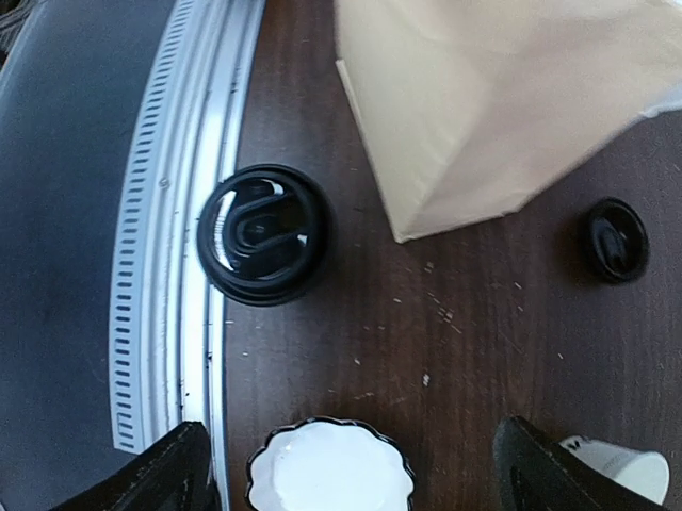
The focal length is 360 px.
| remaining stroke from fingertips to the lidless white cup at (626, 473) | 0.039 meters |
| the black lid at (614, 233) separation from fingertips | 0.368 meters |
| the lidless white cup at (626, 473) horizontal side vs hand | Right |
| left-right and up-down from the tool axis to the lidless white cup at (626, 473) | Right by 0.216 meters, then down by 0.144 meters |
